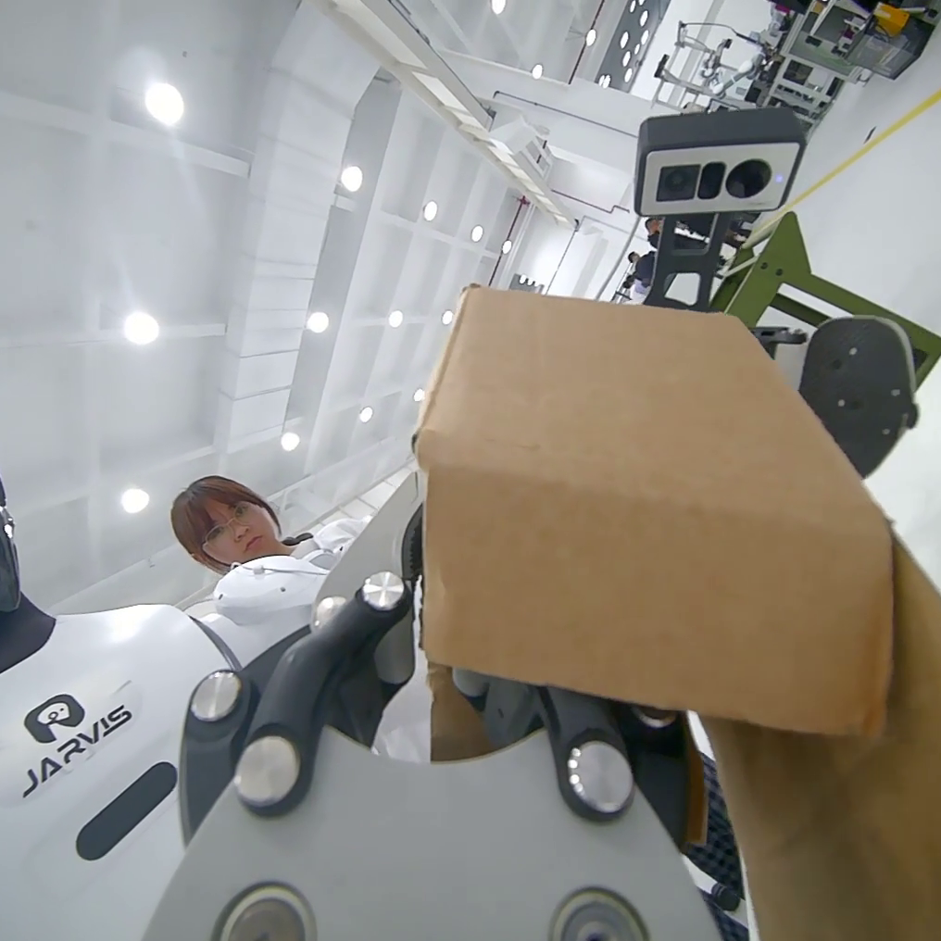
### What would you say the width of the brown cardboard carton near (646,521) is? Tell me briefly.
Around 0.065 m across.

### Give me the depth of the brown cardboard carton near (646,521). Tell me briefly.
The camera is 0.062 m from the brown cardboard carton near (646,521).

